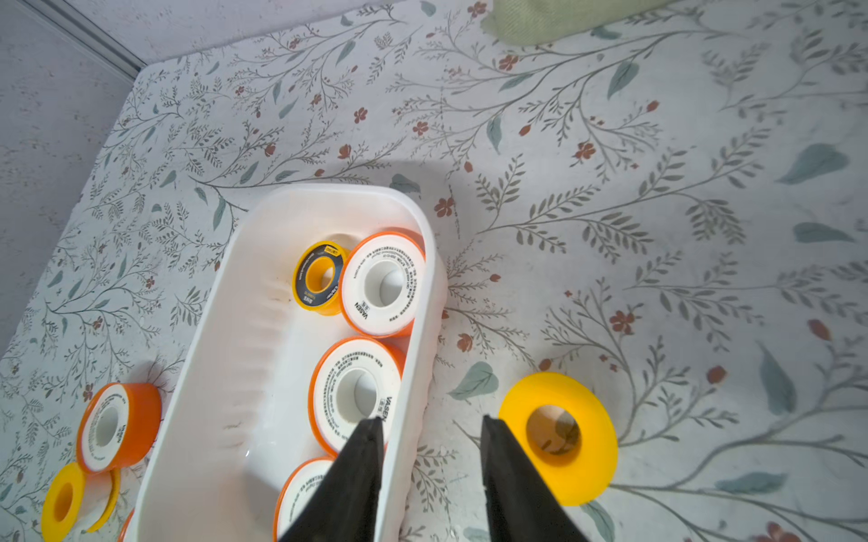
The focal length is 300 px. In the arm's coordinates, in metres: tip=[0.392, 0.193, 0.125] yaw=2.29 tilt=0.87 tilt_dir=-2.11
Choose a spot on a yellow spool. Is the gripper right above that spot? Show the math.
Yellow spool: pixel (559, 436)
Going straight down, the gripper lands at: (491, 411)
Offset right in the image ≈ 0.039 m
Offset up in the image ≈ -0.012 m
Image right, in the arm's axes = (cos(yaw), sin(yaw)) = (cos(2.29), sin(2.29)) = (-0.659, 0.752)
Image up, in the arm's axes = (-sin(yaw), cos(yaw)) = (-0.752, -0.659)
Move = offset right · image right + offset up · image up = 0.039 · (-0.659, 0.752) + (-0.012) · (-0.752, -0.659) = (-0.017, 0.037) m
Goal = tip + move = (0.392, 0.193) + (-0.017, 0.037) = (0.375, 0.230) m
Distance to move = √((-0.017)² + 0.037²) = 0.041 m
Lined up (within 0.02 m)? 0.041 ≥ 0.02, so no
